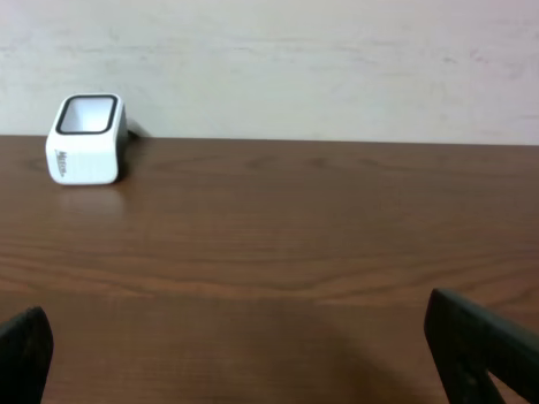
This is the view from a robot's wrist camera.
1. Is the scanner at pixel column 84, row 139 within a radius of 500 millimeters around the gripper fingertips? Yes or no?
yes
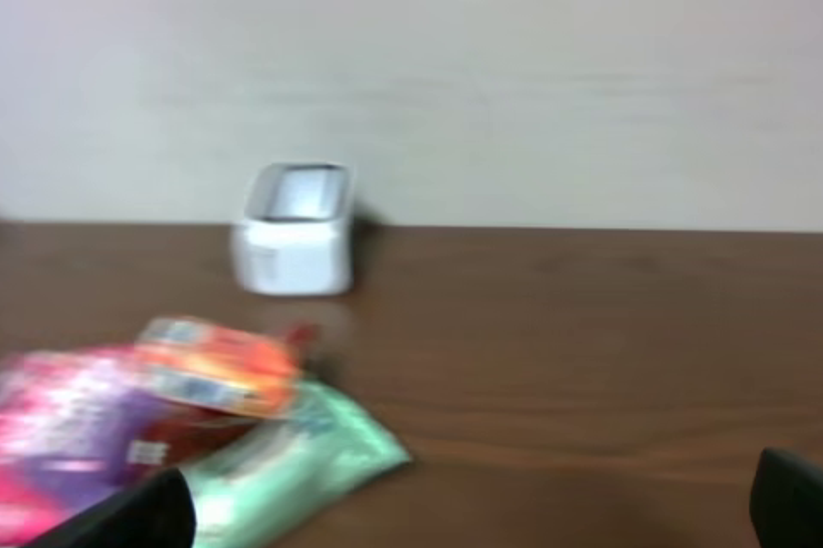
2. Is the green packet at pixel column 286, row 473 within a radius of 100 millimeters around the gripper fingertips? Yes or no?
no
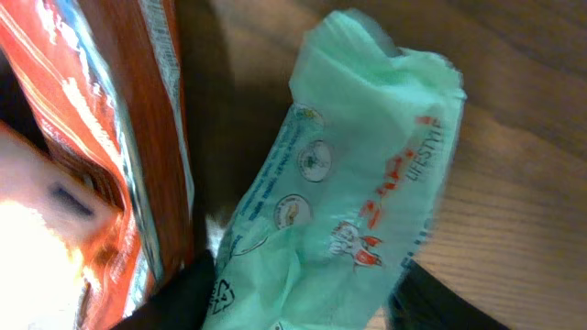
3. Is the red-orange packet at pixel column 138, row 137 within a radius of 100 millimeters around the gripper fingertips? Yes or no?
yes
